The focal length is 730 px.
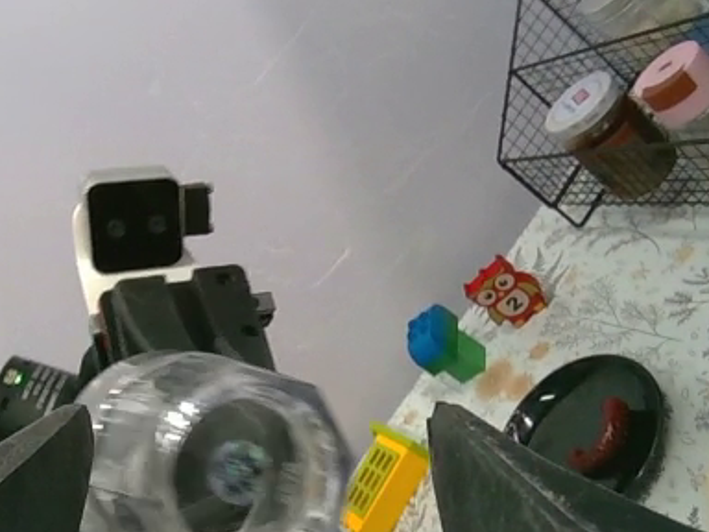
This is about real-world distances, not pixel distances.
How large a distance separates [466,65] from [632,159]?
0.854ft

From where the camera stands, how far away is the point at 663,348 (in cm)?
57.8

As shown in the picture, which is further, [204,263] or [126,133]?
[204,263]

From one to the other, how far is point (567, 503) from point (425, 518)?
2.018ft

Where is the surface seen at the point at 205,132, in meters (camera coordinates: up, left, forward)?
(0.136, 0.153, 0.745)

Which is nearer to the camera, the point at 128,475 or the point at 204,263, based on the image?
the point at 128,475

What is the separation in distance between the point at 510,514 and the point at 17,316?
2.354ft

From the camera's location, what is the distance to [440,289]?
2.821 ft

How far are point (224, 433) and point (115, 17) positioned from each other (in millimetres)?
650

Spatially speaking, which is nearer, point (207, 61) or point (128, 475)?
point (128, 475)

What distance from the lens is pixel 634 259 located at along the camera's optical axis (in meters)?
0.665

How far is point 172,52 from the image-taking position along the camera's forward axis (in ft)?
2.365

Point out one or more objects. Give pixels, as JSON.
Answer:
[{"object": "glass", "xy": [211, 466]}]

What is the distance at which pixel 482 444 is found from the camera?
0.118 m

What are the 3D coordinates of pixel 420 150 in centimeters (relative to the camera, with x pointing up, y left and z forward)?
(12.5, -6.9, 82.2)

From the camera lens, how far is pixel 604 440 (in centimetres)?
53.9

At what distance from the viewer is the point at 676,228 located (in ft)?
2.127

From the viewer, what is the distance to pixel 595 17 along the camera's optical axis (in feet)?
1.894
